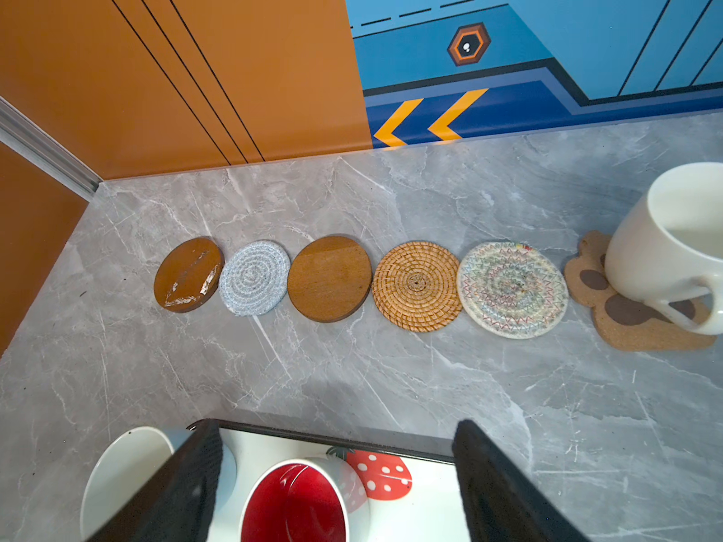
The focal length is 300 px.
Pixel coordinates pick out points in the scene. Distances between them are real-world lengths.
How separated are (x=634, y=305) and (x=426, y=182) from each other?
253mm

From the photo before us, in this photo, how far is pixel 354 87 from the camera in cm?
41.5

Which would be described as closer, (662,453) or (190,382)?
(662,453)

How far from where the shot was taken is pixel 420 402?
0.312 m

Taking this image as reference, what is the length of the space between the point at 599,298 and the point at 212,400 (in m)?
0.429

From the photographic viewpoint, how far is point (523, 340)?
12.58 inches

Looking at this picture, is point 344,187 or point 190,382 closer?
point 190,382

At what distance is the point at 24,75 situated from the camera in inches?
16.70

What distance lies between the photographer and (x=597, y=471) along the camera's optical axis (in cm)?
26.8

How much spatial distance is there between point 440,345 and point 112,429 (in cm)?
40.7

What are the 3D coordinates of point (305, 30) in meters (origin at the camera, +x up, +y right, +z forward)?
(0.273, -0.069, 0.357)

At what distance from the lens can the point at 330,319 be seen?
1.173ft

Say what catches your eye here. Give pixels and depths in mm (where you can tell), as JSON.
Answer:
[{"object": "cream cup", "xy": [692, 244]}, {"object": "cork paw", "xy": [637, 323], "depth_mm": 303}]

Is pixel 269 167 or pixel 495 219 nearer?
pixel 495 219

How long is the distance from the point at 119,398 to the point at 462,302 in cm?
44.0

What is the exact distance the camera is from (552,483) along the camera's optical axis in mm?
270

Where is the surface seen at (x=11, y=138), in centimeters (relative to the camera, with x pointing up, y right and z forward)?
(21.9, -62.1, 49.0)

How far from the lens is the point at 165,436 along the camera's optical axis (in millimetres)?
234
